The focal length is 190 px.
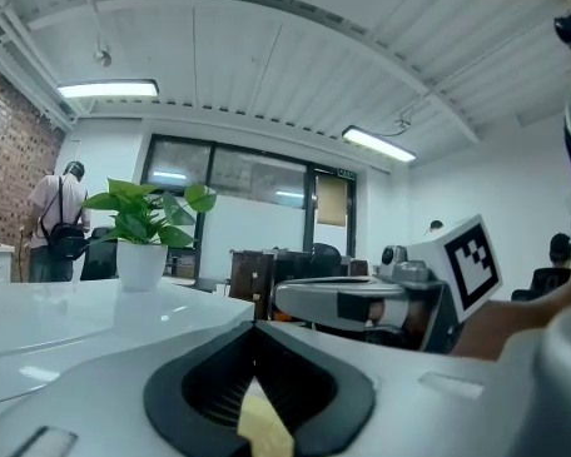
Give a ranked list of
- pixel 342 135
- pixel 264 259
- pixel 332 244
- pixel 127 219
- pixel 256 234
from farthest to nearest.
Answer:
pixel 332 244 > pixel 256 234 > pixel 342 135 > pixel 264 259 > pixel 127 219

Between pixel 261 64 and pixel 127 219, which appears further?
pixel 261 64

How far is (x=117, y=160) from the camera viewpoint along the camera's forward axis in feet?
5.872

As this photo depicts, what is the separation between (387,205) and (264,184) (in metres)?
2.152

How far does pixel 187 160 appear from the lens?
241.3cm

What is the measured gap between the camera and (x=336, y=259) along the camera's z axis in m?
1.427

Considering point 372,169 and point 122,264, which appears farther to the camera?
point 372,169

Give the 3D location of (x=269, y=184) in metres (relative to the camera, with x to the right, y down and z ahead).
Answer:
(-0.229, -0.666, 2.823)

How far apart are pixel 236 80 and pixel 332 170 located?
2070 mm

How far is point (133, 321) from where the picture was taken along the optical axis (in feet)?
0.523

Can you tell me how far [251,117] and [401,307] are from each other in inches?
111.56

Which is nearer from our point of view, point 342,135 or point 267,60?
point 267,60

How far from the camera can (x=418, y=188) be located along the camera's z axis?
2905 millimetres

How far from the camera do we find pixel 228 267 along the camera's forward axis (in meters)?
2.493

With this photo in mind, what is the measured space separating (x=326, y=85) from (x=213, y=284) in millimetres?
2346

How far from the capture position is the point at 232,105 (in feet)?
7.085

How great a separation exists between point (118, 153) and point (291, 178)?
2517 millimetres

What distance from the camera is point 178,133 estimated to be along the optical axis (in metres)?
2.313

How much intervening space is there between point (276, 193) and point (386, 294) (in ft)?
9.139

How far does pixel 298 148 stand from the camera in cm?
277.1

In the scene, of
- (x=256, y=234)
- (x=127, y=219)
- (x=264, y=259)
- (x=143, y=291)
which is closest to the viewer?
(x=127, y=219)

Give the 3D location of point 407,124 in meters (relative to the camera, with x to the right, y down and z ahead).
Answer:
(1.358, -1.122, 1.799)

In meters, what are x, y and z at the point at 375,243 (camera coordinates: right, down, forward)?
(1.468, 0.239, 3.016)
